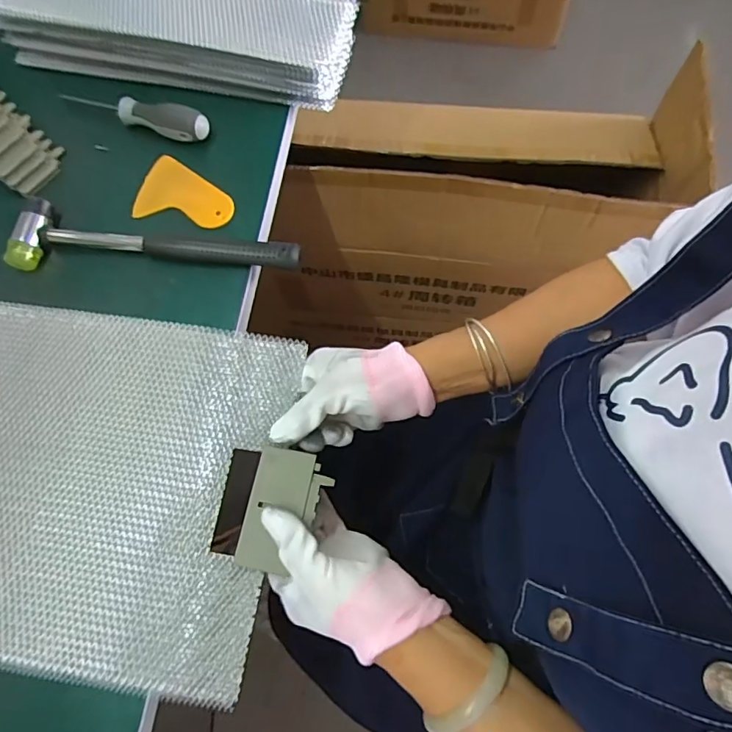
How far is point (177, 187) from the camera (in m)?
0.45
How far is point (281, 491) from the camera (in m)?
0.35
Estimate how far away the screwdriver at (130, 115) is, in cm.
46.5
